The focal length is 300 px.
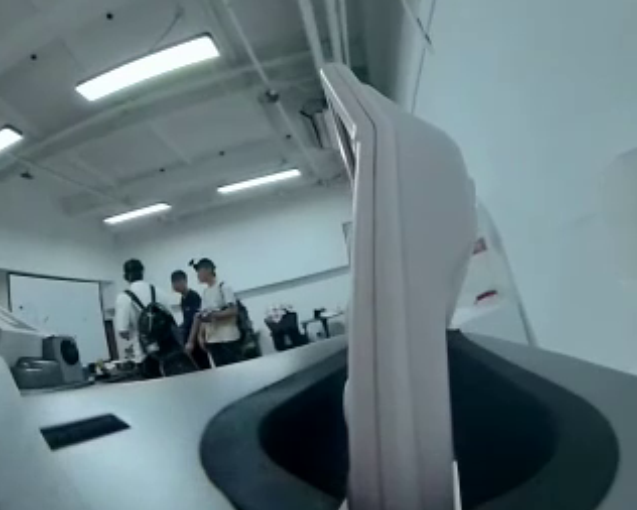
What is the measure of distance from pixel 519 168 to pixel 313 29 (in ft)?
5.808

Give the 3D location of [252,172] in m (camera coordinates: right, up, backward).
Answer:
(-1.055, 1.242, -4.809)

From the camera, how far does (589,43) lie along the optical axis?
32.2cm

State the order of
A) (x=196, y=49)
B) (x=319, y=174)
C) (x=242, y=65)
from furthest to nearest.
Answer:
(x=319, y=174)
(x=242, y=65)
(x=196, y=49)

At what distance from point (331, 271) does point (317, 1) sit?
3973 millimetres

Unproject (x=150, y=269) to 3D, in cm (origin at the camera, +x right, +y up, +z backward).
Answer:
(-304.4, -34.1, -569.1)

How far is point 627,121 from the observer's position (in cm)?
31.2

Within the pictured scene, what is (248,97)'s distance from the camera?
3.356m

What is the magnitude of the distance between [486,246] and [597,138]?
0.770 metres

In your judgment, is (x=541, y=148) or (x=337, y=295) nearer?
(x=541, y=148)

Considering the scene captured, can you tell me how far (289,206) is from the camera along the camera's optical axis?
5452 mm

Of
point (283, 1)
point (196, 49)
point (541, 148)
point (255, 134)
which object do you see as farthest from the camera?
point (255, 134)

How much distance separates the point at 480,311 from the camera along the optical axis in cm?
109.4

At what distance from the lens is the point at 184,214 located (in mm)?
5667

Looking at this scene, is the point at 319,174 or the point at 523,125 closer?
the point at 523,125

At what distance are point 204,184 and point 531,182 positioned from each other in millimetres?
4775

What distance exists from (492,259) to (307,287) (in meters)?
4.312

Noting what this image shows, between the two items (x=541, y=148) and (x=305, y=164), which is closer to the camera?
(x=541, y=148)

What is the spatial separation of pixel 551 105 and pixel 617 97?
8.50 inches

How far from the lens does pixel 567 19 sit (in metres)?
0.347

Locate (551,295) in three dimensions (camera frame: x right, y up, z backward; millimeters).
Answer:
(702, -166, -780)

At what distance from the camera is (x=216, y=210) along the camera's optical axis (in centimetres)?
561.8

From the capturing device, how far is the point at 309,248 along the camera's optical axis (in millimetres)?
5280
